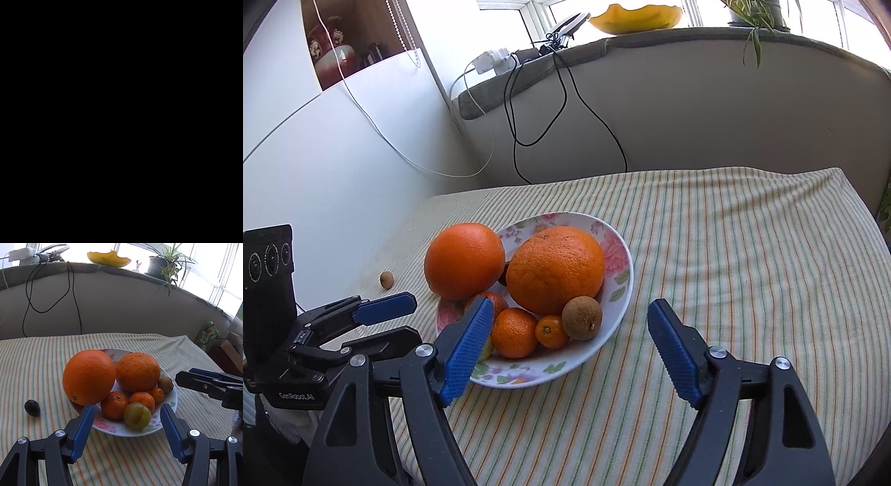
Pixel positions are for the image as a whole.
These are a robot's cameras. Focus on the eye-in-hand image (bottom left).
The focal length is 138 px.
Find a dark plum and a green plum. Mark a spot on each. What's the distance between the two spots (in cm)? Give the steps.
Dark plum: at (32, 407), depth ~ 14.8 cm
Green plum: at (137, 416), depth ~ 14.9 cm
Difference in the image plane ~ 13.9 cm
Depth difference = 14.9 - 14.8 = 0.1 cm
Straight-line distance = sqrt(difference in the image plane**2 + depth difference**2) = sqrt(13.9**2 + 0.1**2) = 13.9 cm
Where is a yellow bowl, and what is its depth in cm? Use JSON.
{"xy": [108, 258], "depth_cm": 36.4}
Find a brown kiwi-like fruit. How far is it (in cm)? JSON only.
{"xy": [165, 384], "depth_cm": 21.1}
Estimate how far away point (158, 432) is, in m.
0.187
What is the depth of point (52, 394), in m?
0.193
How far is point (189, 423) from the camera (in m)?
0.211
